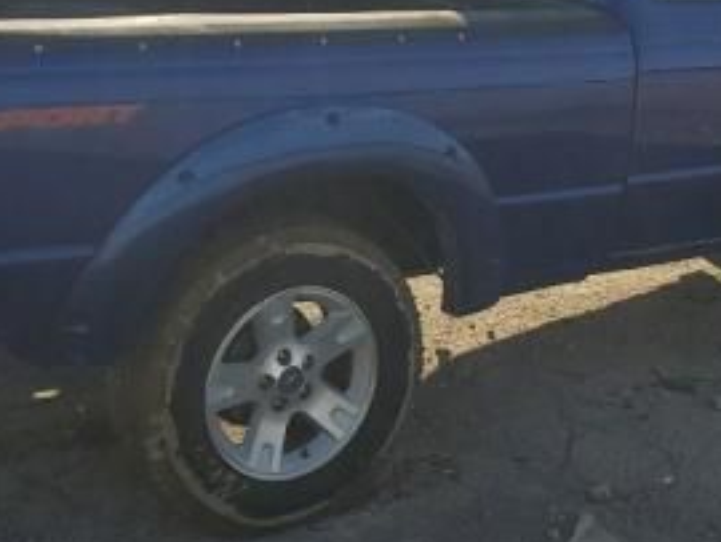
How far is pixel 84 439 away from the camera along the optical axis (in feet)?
13.1

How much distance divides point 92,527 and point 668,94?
7.17 feet

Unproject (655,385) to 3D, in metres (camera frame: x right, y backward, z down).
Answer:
(1.08, -4.51, 0.42)

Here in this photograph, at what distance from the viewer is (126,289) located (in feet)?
9.95

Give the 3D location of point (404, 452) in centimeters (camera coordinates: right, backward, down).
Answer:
(14, -397, 57)

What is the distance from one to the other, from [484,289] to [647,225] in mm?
719

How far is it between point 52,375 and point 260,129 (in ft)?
2.61

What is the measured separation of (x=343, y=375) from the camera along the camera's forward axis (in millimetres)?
3551

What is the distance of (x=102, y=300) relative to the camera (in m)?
3.01

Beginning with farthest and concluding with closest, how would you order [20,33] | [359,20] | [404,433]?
[404,433], [359,20], [20,33]

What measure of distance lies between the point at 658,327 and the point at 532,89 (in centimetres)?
183

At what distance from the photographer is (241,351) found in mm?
3367

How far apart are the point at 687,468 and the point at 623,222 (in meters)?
0.80

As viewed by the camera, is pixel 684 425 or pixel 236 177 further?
pixel 684 425

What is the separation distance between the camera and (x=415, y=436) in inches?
161

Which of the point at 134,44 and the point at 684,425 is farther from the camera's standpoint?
the point at 684,425

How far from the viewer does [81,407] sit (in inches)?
166

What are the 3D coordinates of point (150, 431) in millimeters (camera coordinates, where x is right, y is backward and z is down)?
(-529, -3205, 402)

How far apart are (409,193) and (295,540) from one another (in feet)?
3.29

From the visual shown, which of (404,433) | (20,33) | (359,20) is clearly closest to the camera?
(20,33)

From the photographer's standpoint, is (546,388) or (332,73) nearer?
(332,73)

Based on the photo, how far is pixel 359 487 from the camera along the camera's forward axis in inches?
142

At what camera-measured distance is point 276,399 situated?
11.2ft
